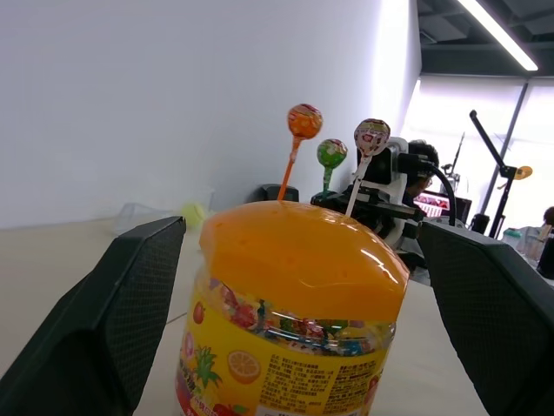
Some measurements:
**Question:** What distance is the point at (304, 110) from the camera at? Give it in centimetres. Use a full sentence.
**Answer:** In camera coordinates, the point at (304, 110) has a depth of 25.1 centimeters.

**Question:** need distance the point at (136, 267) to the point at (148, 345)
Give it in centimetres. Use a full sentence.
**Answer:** The distance separating the point at (136, 267) and the point at (148, 345) is roughly 2.0 centimeters.

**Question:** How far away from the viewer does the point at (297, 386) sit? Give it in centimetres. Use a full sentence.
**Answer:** The point at (297, 386) is at a depth of 16.4 centimeters.

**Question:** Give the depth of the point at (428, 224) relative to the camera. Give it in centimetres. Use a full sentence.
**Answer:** The camera depth at the point at (428, 224) is 9.7 centimeters.

